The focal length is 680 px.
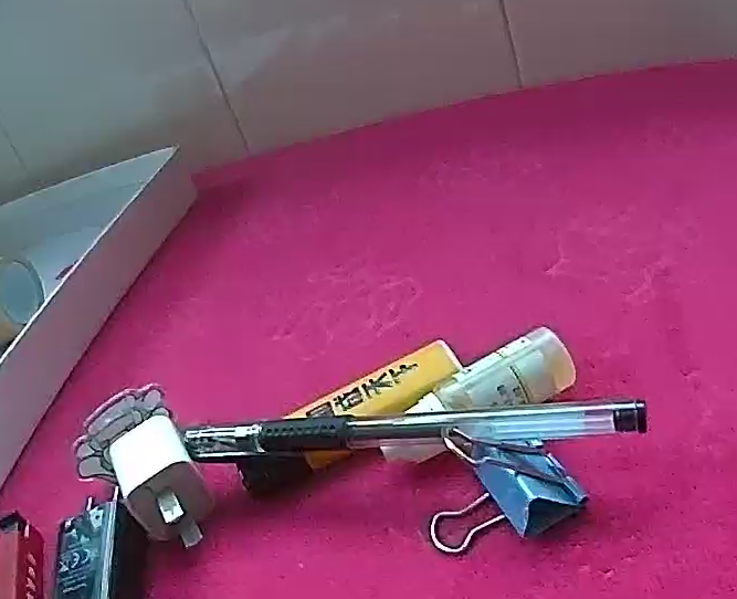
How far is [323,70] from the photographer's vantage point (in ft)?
1.449

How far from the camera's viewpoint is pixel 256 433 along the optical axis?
0.204 meters

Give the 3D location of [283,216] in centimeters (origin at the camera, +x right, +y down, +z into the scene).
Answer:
(-4.8, -4.7, 37.9)

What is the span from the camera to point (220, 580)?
191 millimetres

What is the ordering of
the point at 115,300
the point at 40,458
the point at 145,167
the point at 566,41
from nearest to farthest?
the point at 40,458 < the point at 115,300 < the point at 566,41 < the point at 145,167

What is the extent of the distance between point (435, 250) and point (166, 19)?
0.280 m

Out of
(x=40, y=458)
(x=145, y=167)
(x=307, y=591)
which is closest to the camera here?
(x=307, y=591)

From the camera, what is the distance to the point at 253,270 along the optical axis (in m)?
0.339

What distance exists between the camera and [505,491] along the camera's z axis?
0.557 ft

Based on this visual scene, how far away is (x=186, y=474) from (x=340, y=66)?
1.038 ft

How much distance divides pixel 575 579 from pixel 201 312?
0.741 ft

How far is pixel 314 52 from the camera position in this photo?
43.5 centimetres

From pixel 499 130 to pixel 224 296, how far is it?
17.9cm

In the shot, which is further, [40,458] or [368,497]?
[40,458]

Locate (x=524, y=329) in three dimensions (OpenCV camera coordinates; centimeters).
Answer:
(5.5, 1.0, 23.5)

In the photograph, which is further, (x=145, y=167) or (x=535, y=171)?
(x=145, y=167)

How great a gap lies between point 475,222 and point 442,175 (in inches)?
2.32

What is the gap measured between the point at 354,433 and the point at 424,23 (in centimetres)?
31.3

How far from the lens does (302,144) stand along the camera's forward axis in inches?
18.36

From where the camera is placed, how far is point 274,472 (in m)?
0.206

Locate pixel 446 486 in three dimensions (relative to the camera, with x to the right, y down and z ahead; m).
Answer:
(0.022, 0.054, 0.191)

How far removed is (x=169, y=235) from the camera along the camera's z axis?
0.417m

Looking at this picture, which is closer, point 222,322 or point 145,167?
point 222,322
